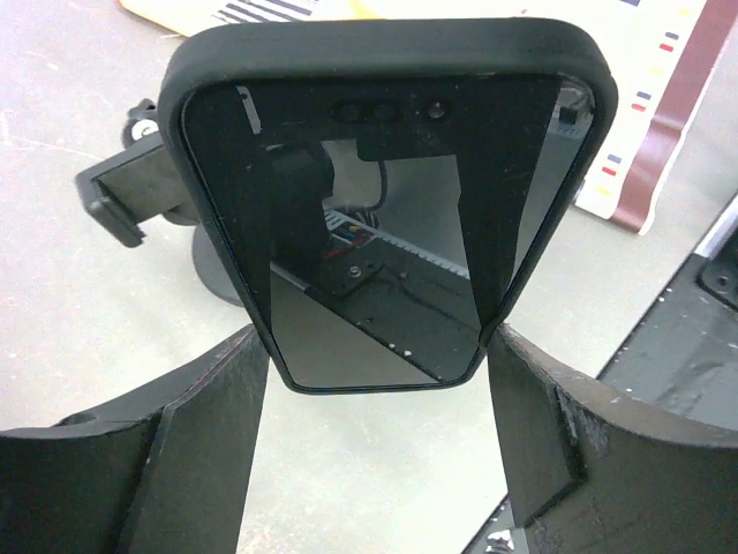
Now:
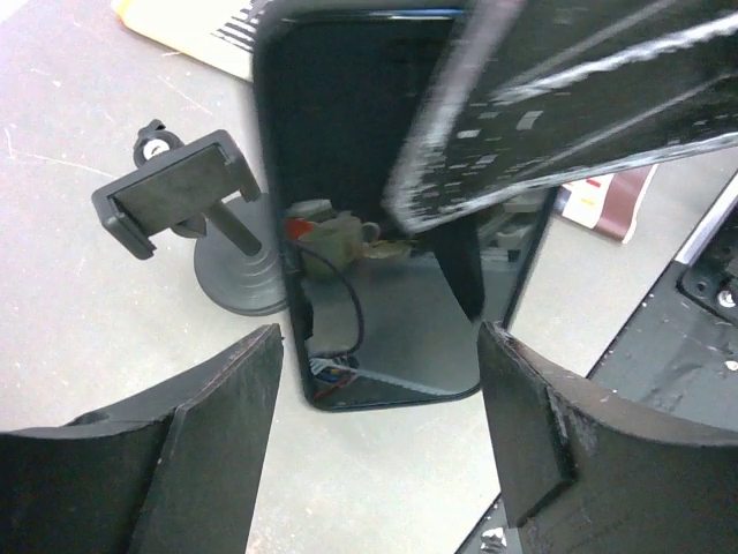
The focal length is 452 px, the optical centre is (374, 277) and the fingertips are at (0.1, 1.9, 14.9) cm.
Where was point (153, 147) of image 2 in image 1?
[143, 127]
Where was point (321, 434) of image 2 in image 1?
[320, 430]
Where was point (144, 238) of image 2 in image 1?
[132, 224]
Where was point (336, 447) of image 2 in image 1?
[336, 444]
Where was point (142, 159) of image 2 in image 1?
[130, 140]
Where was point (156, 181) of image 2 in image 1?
[143, 164]
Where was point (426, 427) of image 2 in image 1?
[430, 423]
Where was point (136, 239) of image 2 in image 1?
[123, 226]
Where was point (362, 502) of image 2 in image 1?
[365, 502]
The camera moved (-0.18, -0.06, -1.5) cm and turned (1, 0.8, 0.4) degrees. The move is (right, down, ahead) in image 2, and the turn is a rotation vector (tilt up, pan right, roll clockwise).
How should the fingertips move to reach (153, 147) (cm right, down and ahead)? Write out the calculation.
In image 1: (143, 127)
Lens distortion: small
Corrected for the turn = (143, 127) rotated by (-1, -0.8, -0.4) degrees = (135, 136)
Shift in x = 135 - 153 = -18 px
Pixels from centre = 135 - 374 = -239 px
Depth = (focal length * move right - pixels from centre * move ahead) / shift = (452 * (-0.18) - (-239) * (-1.5)) / (-18) = (-81.36 - 358.5) / (-18) = -439.86 / (-18) = 24.4 cm
Right of the camera ≈ -12.1 cm
Down from the camera ≈ -7.1 cm
Offset = (right, down, depth) - fingertips = (-12.1, -7.1, 24.4) - (0.1, 1.9, 14.9) = (-12.2, -9.0, 9.5) cm
If I closed now, would that point be between the fingertips? no
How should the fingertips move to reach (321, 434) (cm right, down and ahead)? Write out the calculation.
In image 1: (320, 430)
Lens distortion: small
Corrected for the turn = (320, 430) rotated by (-1, -0.8, -0.4) degrees = (314, 440)
Shift in x = 314 - 321 = -7 px, too small to triangulate
Estimated depth ≈ 36.1 cm
Right of the camera = (x - centre x) * depth / focal length = (321 - 374) * 36.1 / 452 = -4.2 cm
Down from the camera = (y - centre y) * depth / focal length = (434 - 277) * 36.1 / 452 = 12.5 cm
Offset = (right, down, depth) - fingertips = (-4.2, 12.5, 36.1) - (0.1, 1.9, 14.9) = (-4.3, 10.6, 21.2) cm
If I closed now, would that point be between the fingertips? no
